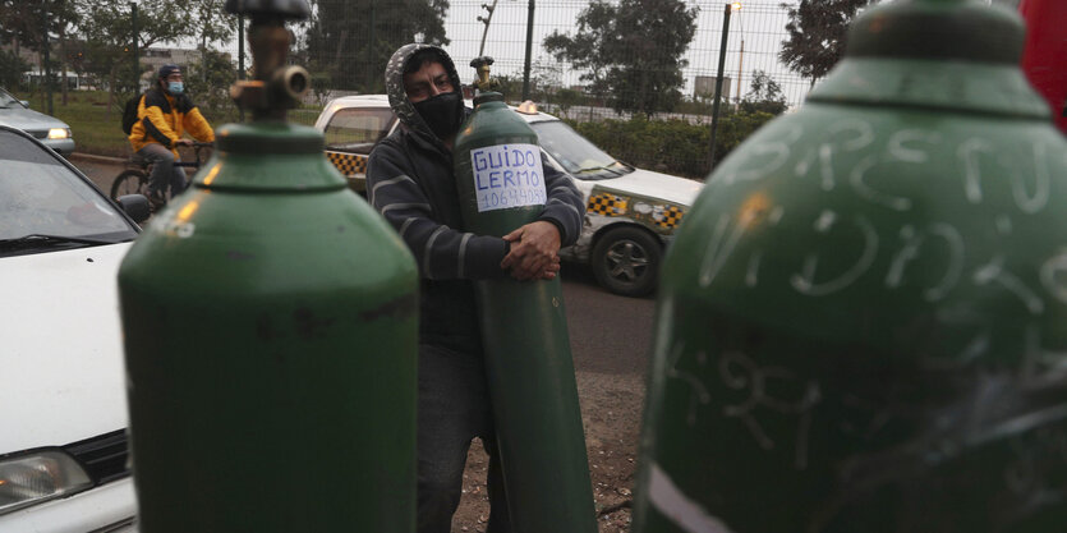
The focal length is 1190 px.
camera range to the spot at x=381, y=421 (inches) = 84.4
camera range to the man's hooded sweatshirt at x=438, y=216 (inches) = 130.3
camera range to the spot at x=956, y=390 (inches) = 68.9
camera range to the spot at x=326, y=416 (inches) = 82.1
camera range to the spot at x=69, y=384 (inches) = 129.5
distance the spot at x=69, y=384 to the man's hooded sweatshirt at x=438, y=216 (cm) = 111.5
